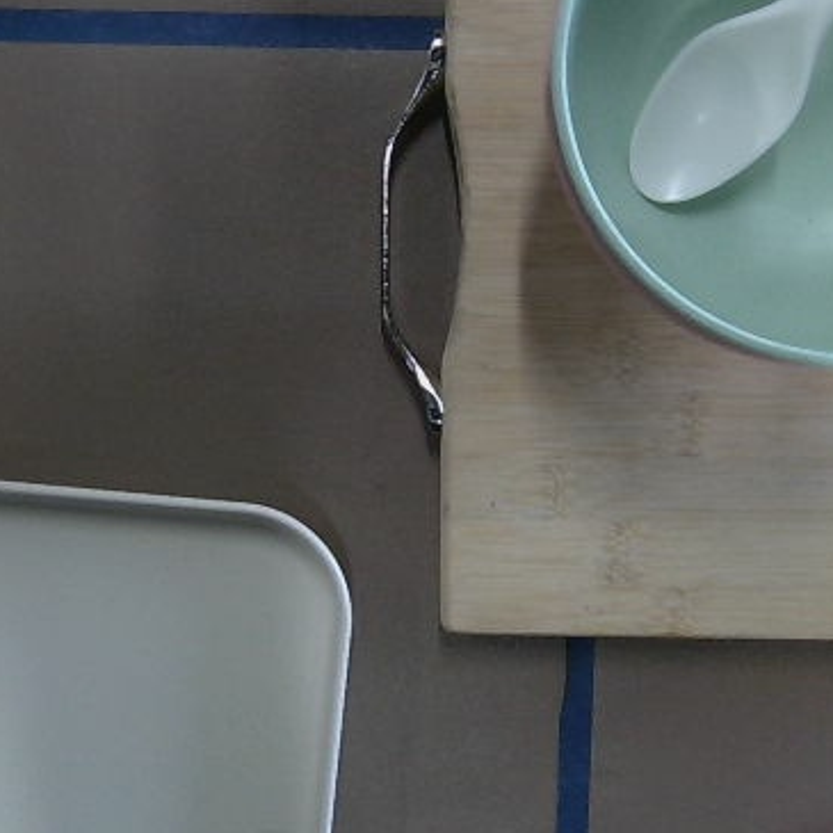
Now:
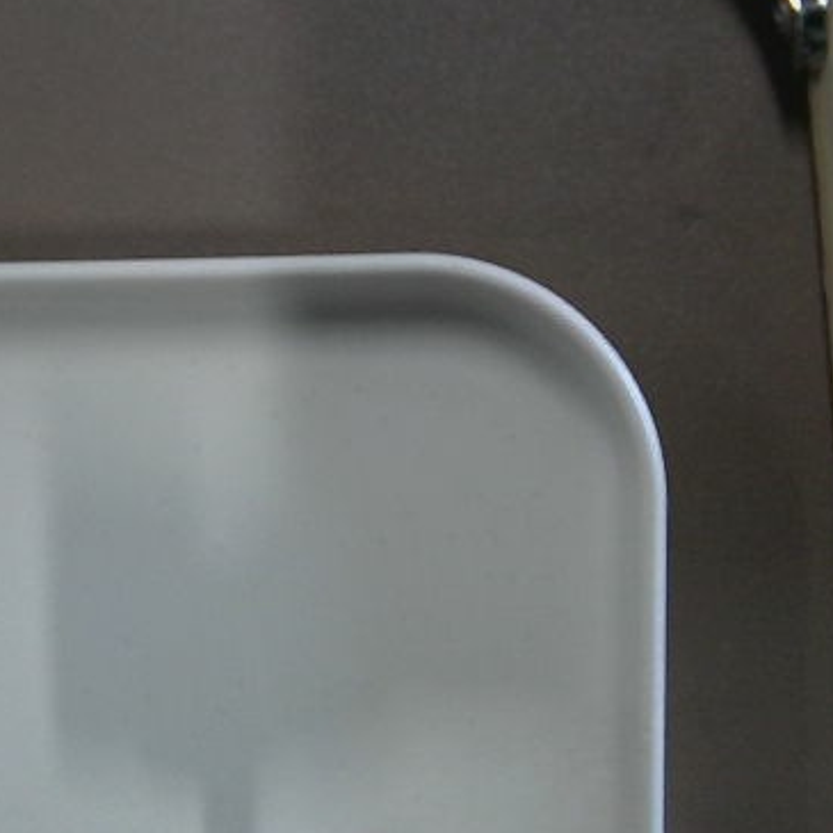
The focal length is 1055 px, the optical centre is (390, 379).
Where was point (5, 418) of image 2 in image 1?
[25, 550]
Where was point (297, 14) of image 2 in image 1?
[202, 369]
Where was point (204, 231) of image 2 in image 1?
[142, 468]
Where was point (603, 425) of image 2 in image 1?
[328, 585]
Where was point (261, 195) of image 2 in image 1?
[174, 454]
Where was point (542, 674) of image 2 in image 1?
[287, 702]
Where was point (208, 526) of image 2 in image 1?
[128, 615]
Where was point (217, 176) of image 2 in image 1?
[153, 442]
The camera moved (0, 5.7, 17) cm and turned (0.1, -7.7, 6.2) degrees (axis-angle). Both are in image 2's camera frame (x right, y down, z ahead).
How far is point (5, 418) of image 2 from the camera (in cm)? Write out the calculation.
Same point in image 1: (25, 550)
Lens distortion: small
With the camera's turn undone = (25, 550) rotated by (-0.1, 7.7, -6.2) degrees = (197, 575)
Disparity in x = 197 - 5 = 192 px
Pixels from centre = 197 - 390 = -193 px
Depth = (focal length · move right - pixels from centre · move ahead) / disparity = (1055 · 0 - (-193) · 17) / 192 = (0 - (-3281)) / 192 = 3281 / 192 = 17.1 cm
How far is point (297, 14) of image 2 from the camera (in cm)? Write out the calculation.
Same point in image 1: (202, 369)
Lens distortion: small
With the camera's turn undone = (202, 369) rotated by (-0.1, 7.7, -6.2) degrees = (346, 383)
Disparity in y = 383 - 14 = 369 px
Pixels from centre = 383 - 379 = 4 px
Depth = (focal length · move down - pixels from centre · move ahead) / disparity = (1055 · 5.7 - 4 · 17) / 369 = (6013.5 - 68) / 369 = 5945.5 / 369 = 16.1 cm
